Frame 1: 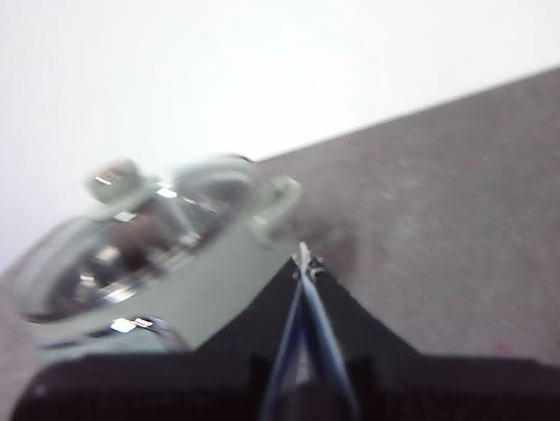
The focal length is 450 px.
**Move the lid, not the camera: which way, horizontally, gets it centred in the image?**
Right.

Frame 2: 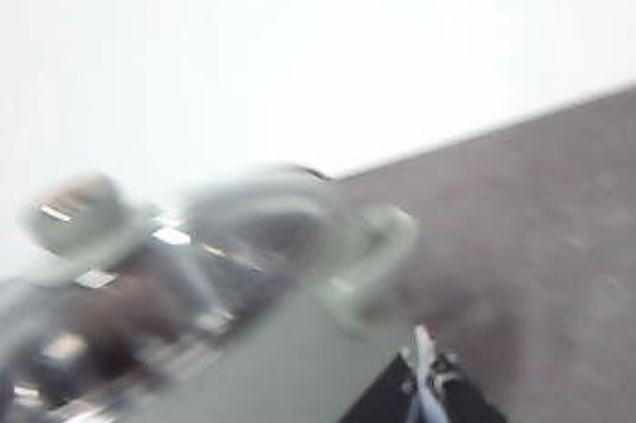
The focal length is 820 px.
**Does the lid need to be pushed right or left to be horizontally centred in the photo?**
Right.

